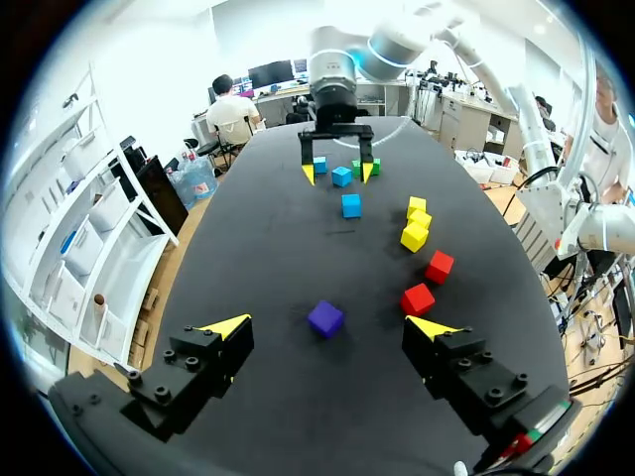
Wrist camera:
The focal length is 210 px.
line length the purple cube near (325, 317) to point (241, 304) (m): 0.133
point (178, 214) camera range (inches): 62.9
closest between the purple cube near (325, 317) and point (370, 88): purple cube near (325, 317)
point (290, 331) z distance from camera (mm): 247
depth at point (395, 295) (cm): 26.7
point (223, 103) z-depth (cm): 153.4
